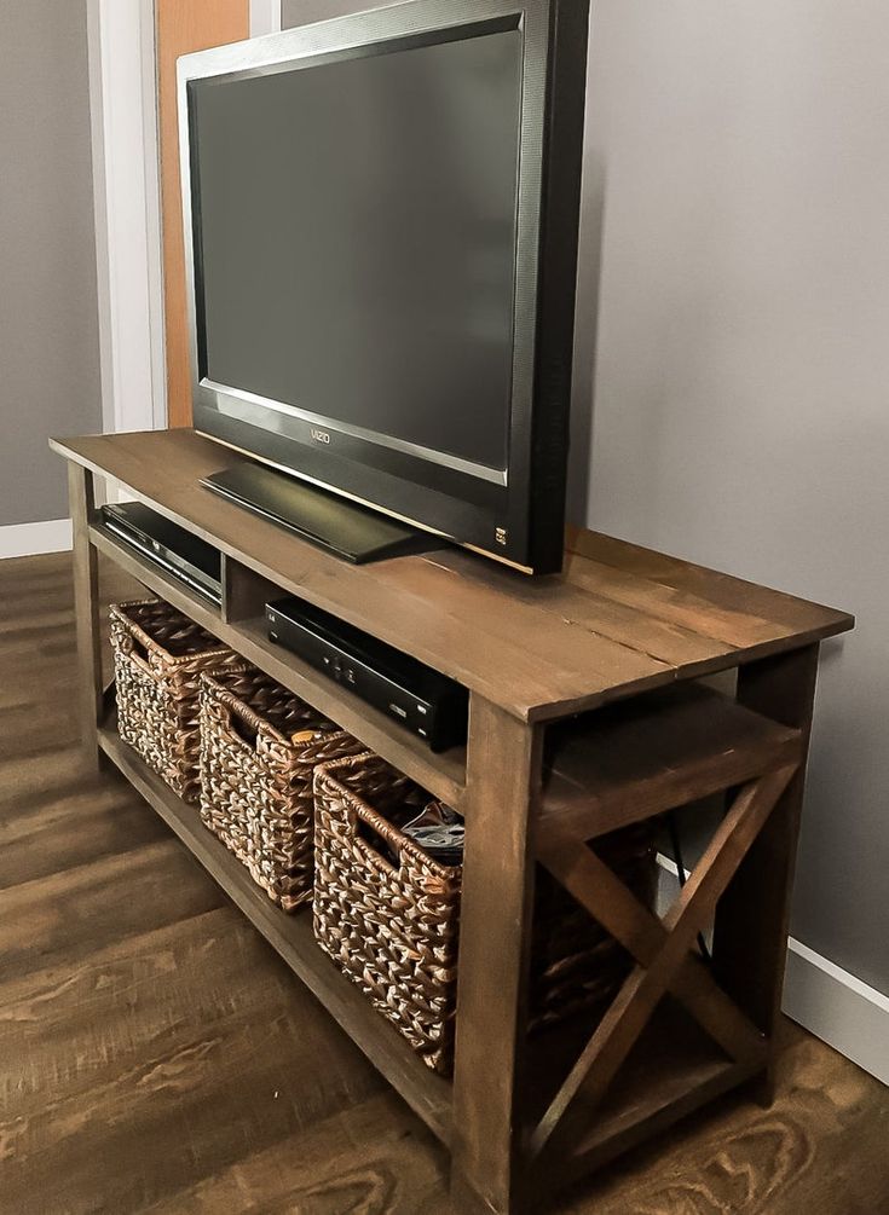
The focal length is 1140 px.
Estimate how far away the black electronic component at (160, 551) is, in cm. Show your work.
Edge pixels: (100, 509), (221, 590)
Actual size ≈ 24.9 cm
Size in pixels = √((221 - 100)² + (590 - 509)²) = 146 px
Distance = focal length · actual size / size in pixels = 1140 · 24.9 / 146 = 194.4 cm
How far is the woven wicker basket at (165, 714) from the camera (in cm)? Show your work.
Edge pixels: (175, 608), (176, 794)
Actual size ≈ 33.3 cm
Size in pixels = √((176 - 175)² + (794 - 608)²) = 186 px
Distance = focal length · actual size / size in pixels = 1140 · 33.3 / 186 = 204.1 cm
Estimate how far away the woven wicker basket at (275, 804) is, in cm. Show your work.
Edge pixels: (280, 684), (281, 909)
Actual size ≈ 33.6 cm
Size in pixels = √((281 - 280)² + (909 - 684)²) = 225 px
Distance = focal length · actual size / size in pixels = 1140 · 33.6 / 225 = 170.2 cm
